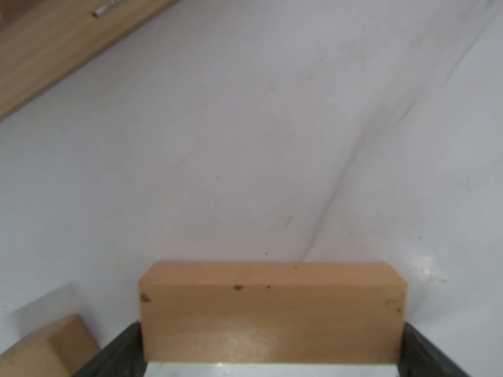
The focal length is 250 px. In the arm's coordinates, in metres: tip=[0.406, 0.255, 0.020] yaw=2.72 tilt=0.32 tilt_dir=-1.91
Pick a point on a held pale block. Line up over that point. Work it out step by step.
Held pale block: pixel (270, 312)
Going straight down, the gripper lands at: (269, 340)
Error right in the picture ≈ 0.000 m
Error up in the picture ≈ 0.019 m
Picture right, in the arm's axes = (cos(yaw), sin(yaw)) = (cos(2.72), sin(2.72)) = (-0.912, 0.409)
Picture up, in the arm's axes = (-sin(yaw), cos(yaw)) = (-0.409, -0.912)
Move = error right × picture right + error up × picture up = 0.000 × (-0.912, 0.409) + 0.019 × (-0.409, -0.912) = (-0.008, -0.017) m
Goal = tip + move = (0.406, 0.255) + (-0.008, -0.017) = (0.398, 0.238) m
Length of the move = √((-0.008)² + (-0.017)²) = 0.019 m
Lined up before moving (within 0.02 m)? 0.019 < 0.02, so yes
